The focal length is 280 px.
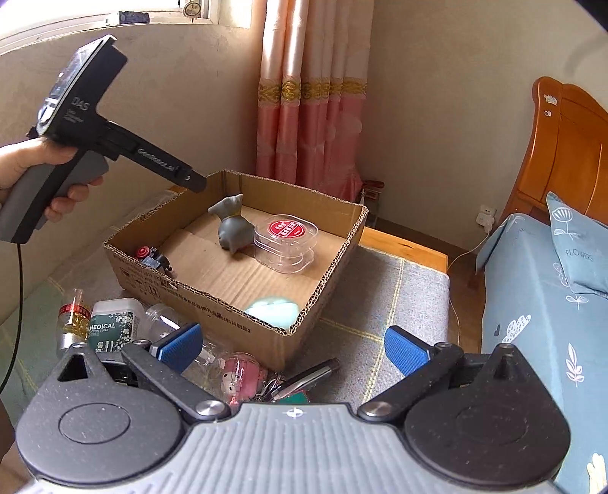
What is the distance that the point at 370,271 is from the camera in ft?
1.294

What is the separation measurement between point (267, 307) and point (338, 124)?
2.652ft

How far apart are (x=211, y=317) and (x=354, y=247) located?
0.724 feet

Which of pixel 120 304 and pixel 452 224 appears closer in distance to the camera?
pixel 120 304

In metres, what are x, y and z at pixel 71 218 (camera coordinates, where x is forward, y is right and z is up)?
(0.356, -0.372, 0.070)

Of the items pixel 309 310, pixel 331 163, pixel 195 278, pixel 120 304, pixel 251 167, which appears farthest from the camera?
pixel 331 163

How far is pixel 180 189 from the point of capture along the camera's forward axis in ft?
1.776

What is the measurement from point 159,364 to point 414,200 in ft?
4.572

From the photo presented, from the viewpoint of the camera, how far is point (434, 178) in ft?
3.816

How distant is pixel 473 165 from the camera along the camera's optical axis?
103.0 centimetres

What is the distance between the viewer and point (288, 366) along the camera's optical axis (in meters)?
0.261

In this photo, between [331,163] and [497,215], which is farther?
[497,215]

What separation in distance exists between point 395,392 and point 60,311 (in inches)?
14.10

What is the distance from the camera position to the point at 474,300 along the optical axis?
1.053 metres

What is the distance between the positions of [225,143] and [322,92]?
300 millimetres

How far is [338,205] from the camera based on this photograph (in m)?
0.408

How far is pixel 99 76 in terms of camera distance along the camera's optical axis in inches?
5.32

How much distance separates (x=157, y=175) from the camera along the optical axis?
1.675 ft

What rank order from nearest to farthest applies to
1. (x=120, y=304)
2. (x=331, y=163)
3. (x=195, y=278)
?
(x=120, y=304), (x=195, y=278), (x=331, y=163)

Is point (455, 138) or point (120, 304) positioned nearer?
point (120, 304)

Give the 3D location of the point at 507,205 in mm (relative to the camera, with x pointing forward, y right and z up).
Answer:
(955, 914, 238)

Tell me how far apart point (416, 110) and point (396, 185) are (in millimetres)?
387

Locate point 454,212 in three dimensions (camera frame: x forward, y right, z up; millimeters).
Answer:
(1208, 767, 232)
